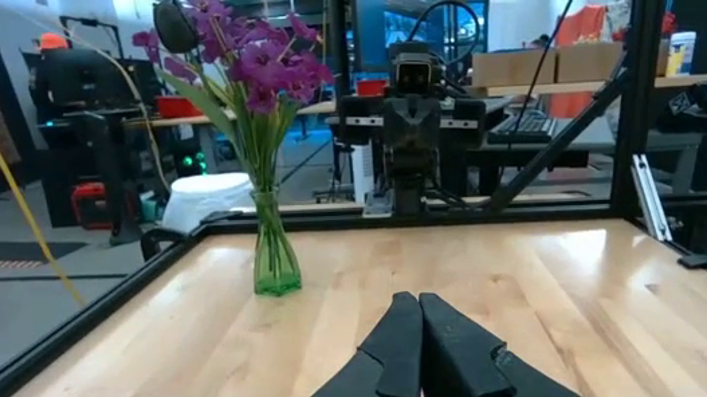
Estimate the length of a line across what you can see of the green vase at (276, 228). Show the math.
True size ~ 12.8 cm
Endpoints: (275, 192), (278, 295)
Size in the image = sqrt((278 - 275)**2 + (295 - 192)**2) = 103 px
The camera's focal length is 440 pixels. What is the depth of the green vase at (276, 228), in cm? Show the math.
Depth = focal length * true size / size in the image = 440 * 12.8 / 103 = 54.7 cm
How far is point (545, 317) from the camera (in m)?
0.461
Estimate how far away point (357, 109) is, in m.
0.580
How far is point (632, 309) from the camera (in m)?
0.465
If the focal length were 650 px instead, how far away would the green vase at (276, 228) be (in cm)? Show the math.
Depth = focal length * true size / size in the image = 650 * 12.8 / 103 = 80.8 cm
